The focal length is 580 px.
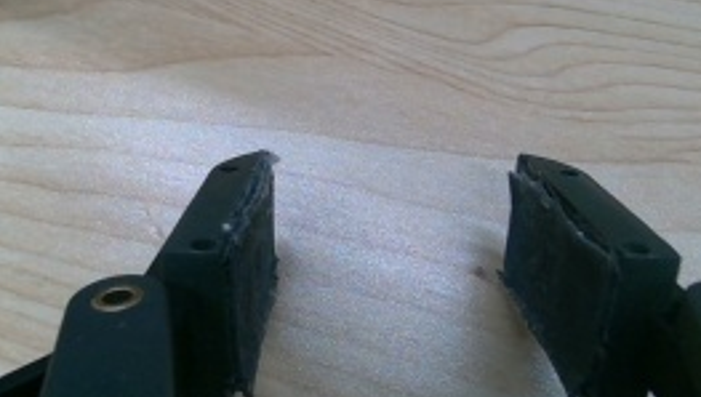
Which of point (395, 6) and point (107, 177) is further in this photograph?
point (395, 6)

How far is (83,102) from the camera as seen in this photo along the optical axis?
4.97 inches

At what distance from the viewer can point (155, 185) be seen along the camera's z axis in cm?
11.7

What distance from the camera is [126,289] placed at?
6.8cm

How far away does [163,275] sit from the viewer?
2.74 inches

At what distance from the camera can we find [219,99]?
5.01 inches

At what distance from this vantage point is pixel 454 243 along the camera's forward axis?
112mm

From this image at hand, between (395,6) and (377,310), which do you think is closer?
(377,310)

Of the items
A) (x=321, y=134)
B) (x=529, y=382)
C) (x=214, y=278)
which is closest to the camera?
(x=214, y=278)

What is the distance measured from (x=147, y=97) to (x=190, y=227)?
2.54 inches

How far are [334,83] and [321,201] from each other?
0.030 metres

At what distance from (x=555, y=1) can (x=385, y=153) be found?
2.48 inches

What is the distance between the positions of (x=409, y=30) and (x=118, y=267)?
0.084m

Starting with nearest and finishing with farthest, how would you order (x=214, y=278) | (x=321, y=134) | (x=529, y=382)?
(x=214, y=278), (x=529, y=382), (x=321, y=134)

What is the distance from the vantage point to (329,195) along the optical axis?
0.382 feet

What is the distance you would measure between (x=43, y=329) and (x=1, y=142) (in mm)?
44

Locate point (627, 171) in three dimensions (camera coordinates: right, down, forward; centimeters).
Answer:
(5.8, -0.6, 12.0)

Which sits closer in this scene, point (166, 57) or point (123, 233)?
point (123, 233)

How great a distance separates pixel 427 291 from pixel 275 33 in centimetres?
7.1

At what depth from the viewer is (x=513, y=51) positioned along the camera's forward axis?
0.443 ft

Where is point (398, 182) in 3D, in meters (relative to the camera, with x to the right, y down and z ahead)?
(0.010, -0.003, 0.118)

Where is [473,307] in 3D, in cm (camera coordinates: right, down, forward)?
(2.2, 2.0, 10.6)

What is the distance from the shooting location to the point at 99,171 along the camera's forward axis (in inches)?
4.66
